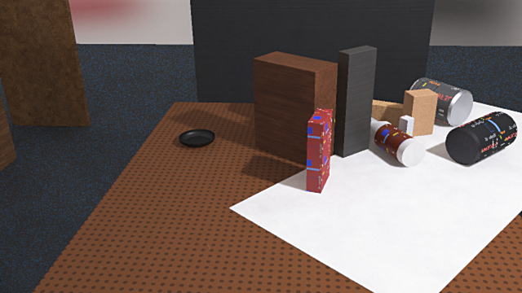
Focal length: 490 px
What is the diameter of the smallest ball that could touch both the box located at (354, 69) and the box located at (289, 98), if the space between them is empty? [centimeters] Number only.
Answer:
0.5
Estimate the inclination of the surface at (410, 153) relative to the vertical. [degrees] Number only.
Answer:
0
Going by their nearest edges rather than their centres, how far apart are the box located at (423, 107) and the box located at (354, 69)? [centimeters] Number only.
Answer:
9.9
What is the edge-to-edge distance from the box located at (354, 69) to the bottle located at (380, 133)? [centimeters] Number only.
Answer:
0.7
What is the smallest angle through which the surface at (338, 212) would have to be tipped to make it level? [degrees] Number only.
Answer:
0
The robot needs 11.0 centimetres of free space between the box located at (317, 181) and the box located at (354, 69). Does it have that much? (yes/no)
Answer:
No
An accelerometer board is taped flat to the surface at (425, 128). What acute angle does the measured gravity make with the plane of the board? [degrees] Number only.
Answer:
0
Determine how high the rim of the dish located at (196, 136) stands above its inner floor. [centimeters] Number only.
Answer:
1.1
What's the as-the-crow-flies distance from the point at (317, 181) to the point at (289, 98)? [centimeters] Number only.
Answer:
15.5
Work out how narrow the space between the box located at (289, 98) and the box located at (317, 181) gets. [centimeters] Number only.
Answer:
2.2
